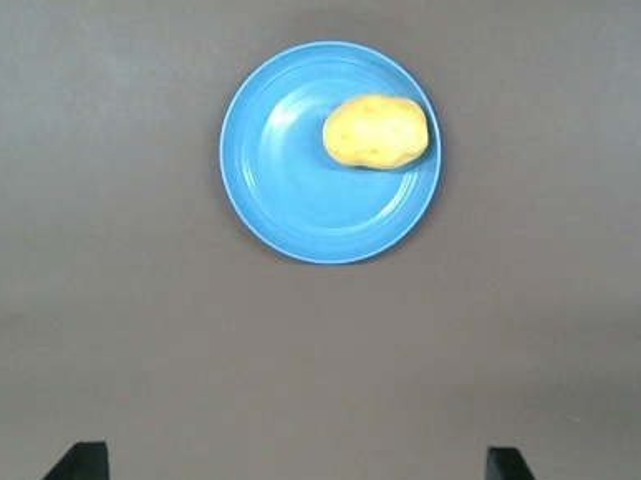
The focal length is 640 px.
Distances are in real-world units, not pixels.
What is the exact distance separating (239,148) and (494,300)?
0.28 metres

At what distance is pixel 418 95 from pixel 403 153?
0.06 metres

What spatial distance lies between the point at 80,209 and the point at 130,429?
0.720ft

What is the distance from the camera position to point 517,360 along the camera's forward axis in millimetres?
600

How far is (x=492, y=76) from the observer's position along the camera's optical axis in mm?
577

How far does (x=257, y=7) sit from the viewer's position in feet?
1.92

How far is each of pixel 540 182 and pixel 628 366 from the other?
0.19 meters

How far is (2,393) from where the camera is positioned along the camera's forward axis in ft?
2.10

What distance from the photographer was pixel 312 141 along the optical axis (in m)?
0.59

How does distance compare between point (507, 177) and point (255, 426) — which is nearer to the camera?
point (507, 177)

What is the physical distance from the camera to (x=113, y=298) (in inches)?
24.54

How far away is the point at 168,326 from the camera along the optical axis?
62.2 centimetres

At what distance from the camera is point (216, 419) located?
628mm

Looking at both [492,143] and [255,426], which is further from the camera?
[255,426]

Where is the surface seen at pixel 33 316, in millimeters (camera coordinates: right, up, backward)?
(-277, -74, -631)

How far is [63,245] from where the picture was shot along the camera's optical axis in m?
0.62

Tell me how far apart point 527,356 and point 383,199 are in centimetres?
20.2

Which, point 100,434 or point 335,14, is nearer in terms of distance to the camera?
point 335,14

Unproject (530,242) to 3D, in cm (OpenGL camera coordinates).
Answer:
(19.6, -0.2, -58.9)

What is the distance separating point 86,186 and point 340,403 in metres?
0.32

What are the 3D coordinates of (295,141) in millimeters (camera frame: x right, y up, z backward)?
(-22, 91, -589)
